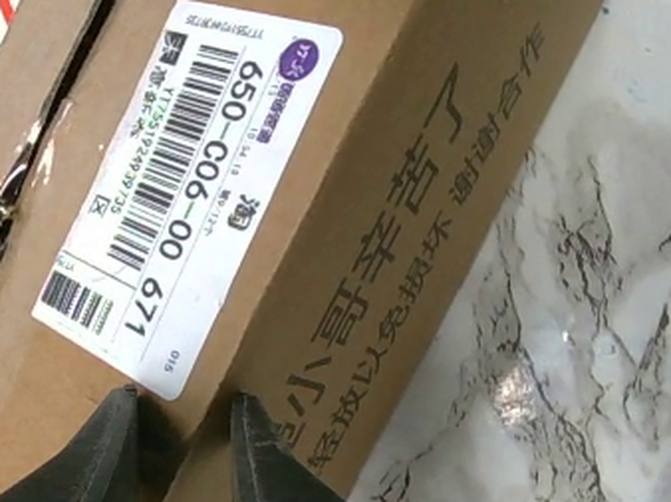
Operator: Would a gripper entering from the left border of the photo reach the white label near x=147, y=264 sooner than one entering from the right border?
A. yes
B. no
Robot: A
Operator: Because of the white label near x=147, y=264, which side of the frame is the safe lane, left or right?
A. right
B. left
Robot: A
